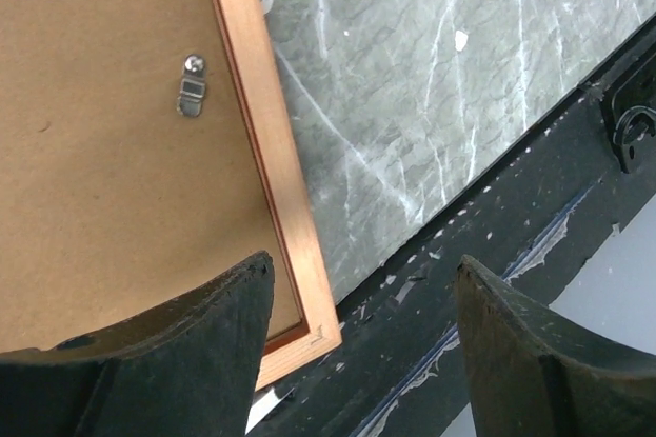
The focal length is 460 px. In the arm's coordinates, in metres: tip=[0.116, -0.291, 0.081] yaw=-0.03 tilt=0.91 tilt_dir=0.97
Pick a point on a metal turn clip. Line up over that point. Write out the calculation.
Metal turn clip: pixel (190, 84)
Where the gripper would land: (298, 232)
Gap right in the image ≈ -0.039 m
Gap up in the image ≈ 0.059 m
Image right, in the arm's axes = (cos(yaw), sin(yaw)) = (cos(-0.03), sin(-0.03)) = (1.000, -0.030)
Image up, in the arm's axes = (-sin(yaw), cos(yaw)) = (0.030, 1.000)
Move = gap right × image right + gap up × image up = -0.039 × (1.000, -0.030) + 0.059 × (0.030, 1.000) = (-0.037, 0.060) m
Goal = tip + move = (0.116, -0.291) + (-0.037, 0.060) = (0.079, -0.231) m
Distance to move = √((-0.037)² + 0.060²) = 0.070 m
Lined up before moving (within 0.02 m)? 0.070 ≥ 0.02, so no
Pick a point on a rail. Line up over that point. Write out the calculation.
Rail: pixel (258, 132)
Where the gripper would land: (298, 232)
Gap right in the image ≈ -0.016 m
Gap up in the image ≈ 0.042 m
Image right, in the arm's axes = (cos(yaw), sin(yaw)) = (cos(-0.03), sin(-0.03)) = (1.000, -0.030)
Image up, in the arm's axes = (-sin(yaw), cos(yaw)) = (0.030, 1.000)
Move = gap right × image right + gap up × image up = -0.016 × (1.000, -0.030) + 0.042 × (0.030, 1.000) = (-0.015, 0.042) m
Goal = tip + move = (0.116, -0.291) + (-0.015, 0.042) = (0.101, -0.249) m
Distance to move = √((-0.015)² + 0.042²) = 0.045 m
Lined up before moving (within 0.02 m)? 0.045 ≥ 0.02, so no
